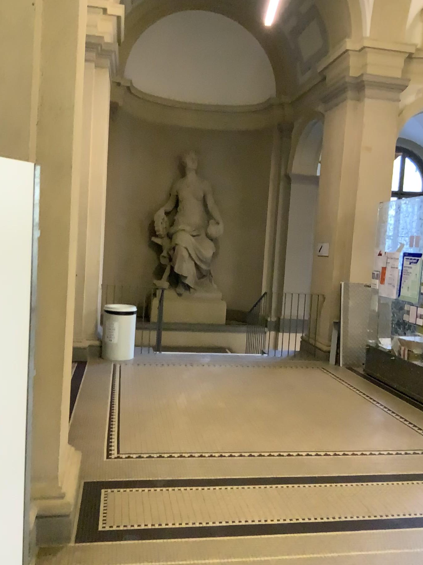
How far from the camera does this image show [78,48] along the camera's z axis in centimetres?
265

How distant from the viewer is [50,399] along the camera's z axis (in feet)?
9.15

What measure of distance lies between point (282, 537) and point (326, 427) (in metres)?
1.89

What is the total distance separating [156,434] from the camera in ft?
14.0

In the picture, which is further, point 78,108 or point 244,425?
point 244,425

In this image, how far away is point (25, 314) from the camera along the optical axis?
2.05m

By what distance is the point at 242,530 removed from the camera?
2.93 m

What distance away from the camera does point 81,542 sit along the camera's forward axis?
2723 millimetres

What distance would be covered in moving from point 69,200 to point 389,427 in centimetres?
370

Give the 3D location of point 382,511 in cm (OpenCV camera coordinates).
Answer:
(111, 148, 325)

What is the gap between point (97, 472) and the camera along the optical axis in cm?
354

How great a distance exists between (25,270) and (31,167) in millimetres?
426

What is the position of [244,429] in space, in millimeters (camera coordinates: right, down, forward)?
(299, 1318, 4498)

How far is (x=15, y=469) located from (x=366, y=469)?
2717 millimetres

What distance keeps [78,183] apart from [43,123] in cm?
50

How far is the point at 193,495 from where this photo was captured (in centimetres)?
331

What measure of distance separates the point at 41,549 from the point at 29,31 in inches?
102

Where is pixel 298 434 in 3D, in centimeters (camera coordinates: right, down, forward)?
(77, 134, 445)

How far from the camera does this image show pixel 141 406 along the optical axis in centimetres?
497
